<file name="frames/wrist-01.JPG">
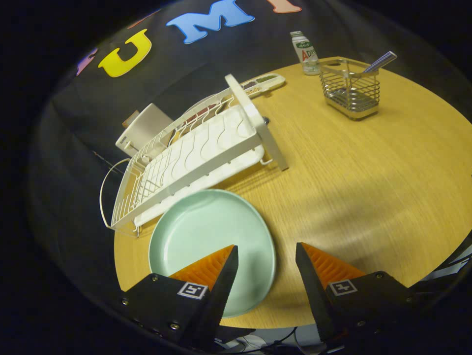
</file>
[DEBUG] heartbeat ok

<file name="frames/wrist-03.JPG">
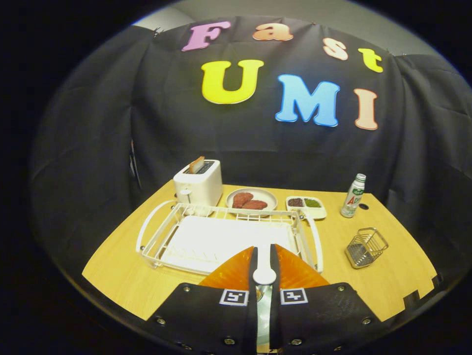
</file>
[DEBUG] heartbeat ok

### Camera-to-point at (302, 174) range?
85.5 centimeters

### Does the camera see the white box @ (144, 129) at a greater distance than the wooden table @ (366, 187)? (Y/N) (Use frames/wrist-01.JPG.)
Y

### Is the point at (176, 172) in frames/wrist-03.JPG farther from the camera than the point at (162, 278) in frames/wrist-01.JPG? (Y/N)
Y

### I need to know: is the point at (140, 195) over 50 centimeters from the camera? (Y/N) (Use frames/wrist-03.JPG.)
Y

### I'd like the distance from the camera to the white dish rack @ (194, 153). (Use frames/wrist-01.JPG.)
35.4 centimeters

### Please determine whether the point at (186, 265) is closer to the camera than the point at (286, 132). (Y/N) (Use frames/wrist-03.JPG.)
Y

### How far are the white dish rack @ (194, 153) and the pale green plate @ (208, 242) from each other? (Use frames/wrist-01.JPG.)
23.2 centimeters

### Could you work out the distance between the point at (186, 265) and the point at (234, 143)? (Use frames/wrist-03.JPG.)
67.4 centimeters

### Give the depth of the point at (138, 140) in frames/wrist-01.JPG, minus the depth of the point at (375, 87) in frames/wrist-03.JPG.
-15.8 centimeters

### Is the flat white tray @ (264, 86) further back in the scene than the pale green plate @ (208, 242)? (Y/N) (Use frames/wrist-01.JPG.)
Y

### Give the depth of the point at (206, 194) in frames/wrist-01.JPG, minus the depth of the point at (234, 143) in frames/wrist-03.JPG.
-60.6 centimeters

